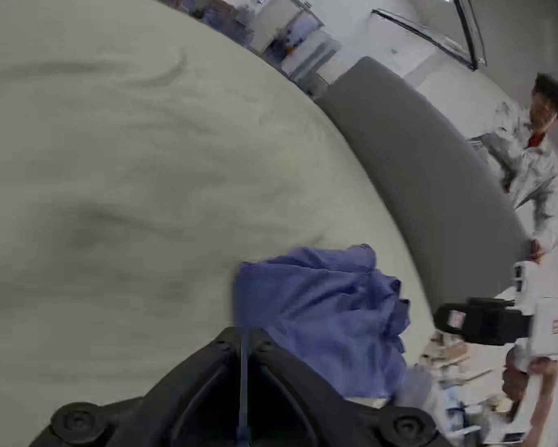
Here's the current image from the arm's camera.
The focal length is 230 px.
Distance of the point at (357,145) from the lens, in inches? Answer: Roughly 44.7 in.
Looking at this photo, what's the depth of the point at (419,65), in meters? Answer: Roughly 5.786 m.
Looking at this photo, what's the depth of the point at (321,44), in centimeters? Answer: Roughly 519.3 cm.
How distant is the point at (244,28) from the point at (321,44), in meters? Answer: Roughly 2.131 m.
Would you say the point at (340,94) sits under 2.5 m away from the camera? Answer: Yep.
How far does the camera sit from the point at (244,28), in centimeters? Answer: Roughly 450.4 cm.
